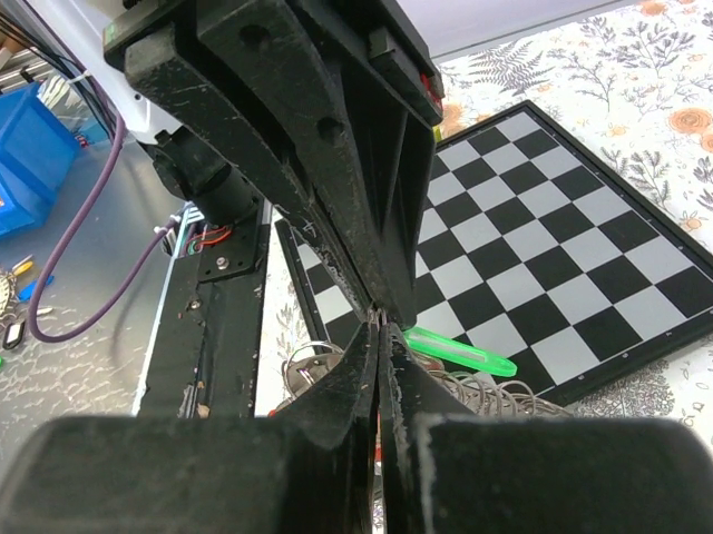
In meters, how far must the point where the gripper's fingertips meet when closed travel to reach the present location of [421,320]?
0.26

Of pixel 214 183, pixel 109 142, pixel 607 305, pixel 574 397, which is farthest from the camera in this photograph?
pixel 109 142

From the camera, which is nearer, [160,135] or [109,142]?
[160,135]

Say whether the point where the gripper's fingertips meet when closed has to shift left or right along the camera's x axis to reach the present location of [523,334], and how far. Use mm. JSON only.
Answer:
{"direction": "right", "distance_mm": 122}

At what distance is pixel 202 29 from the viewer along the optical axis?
0.12 m

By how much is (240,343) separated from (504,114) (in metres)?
0.37

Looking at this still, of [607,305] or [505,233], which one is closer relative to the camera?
[607,305]

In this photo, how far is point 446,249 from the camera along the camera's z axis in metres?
0.44

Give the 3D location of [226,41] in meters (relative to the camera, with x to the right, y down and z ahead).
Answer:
(-0.032, -0.055, 0.120)

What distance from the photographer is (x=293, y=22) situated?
116 mm

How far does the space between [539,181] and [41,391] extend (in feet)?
1.85

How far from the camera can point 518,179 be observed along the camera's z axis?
0.46 meters

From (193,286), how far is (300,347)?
172mm

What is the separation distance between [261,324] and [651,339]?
34.3 cm

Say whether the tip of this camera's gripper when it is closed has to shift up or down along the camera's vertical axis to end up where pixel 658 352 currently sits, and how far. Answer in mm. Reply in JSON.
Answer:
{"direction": "down", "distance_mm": 40}

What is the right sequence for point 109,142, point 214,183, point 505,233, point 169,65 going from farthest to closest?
point 109,142 > point 214,183 > point 505,233 > point 169,65

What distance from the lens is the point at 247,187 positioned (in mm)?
576

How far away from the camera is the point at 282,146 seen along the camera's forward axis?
149mm

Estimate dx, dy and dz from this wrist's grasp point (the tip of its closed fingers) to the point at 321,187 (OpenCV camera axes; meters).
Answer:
(-0.018, -0.045, 0.005)

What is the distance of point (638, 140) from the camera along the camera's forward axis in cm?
47.0

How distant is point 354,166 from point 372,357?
0.07 m

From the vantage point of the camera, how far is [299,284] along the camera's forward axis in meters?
0.48

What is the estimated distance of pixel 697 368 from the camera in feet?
1.08

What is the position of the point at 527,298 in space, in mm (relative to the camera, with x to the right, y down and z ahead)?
(139, 26, 384)

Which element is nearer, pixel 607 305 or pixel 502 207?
pixel 607 305

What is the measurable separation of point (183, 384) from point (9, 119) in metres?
0.56

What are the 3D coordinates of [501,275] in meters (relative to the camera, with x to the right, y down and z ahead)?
(0.124, 0.007, 0.405)
